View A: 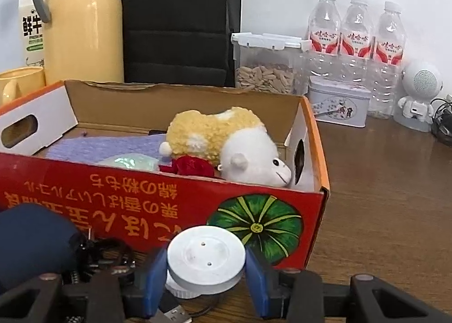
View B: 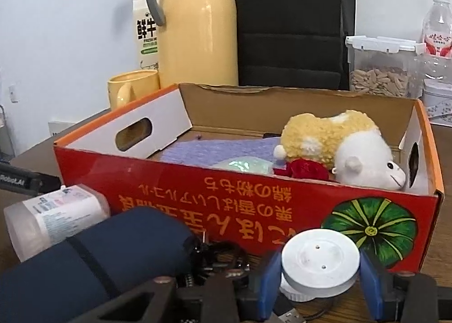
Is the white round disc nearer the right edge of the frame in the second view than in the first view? Yes.
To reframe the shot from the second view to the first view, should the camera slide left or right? Right.
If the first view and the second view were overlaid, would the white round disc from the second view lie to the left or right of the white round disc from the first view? Right.
